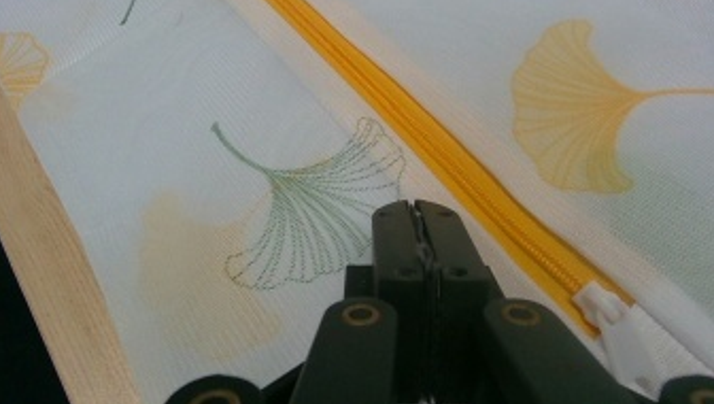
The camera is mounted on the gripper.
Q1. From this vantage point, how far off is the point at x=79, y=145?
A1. 0.147 m

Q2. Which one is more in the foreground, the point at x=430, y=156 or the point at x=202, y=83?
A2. The point at x=430, y=156

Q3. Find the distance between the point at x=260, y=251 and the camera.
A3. 0.118 m

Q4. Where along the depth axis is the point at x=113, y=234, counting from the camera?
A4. 0.131 m

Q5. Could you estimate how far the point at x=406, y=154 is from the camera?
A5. 0.122 m

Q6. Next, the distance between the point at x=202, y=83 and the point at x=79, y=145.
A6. 0.043 m

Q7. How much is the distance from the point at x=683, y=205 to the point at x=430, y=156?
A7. 0.060 m

